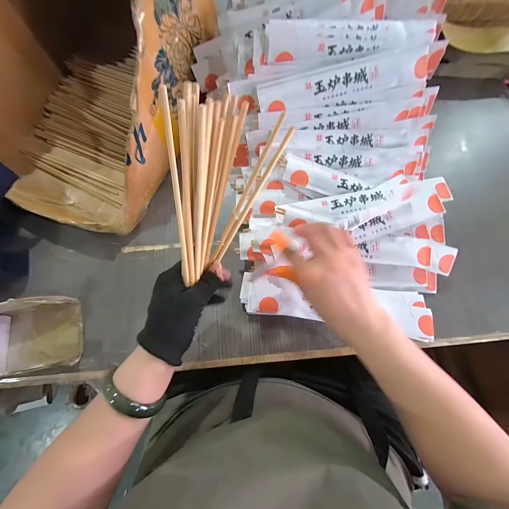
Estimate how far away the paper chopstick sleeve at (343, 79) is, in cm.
38.9
